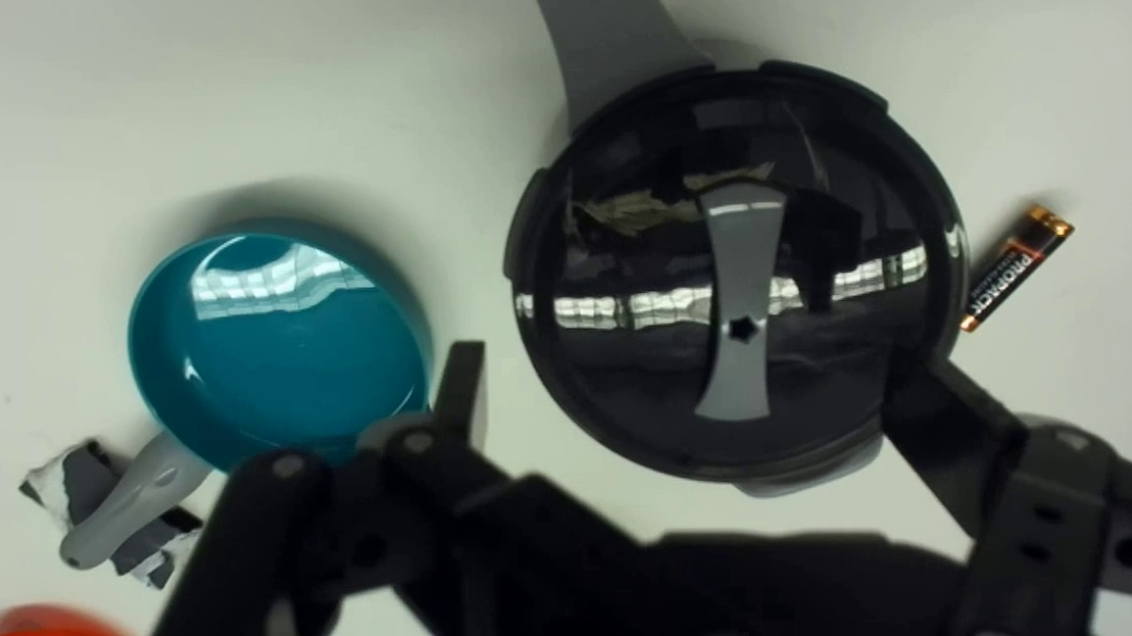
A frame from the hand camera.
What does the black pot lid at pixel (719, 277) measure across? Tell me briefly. Probably around 11.4cm.
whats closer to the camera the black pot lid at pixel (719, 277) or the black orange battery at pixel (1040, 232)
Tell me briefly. It looks like the black pot lid is nearer.
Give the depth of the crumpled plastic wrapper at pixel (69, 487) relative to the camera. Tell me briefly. The crumpled plastic wrapper at pixel (69, 487) sits about 33.7cm away.
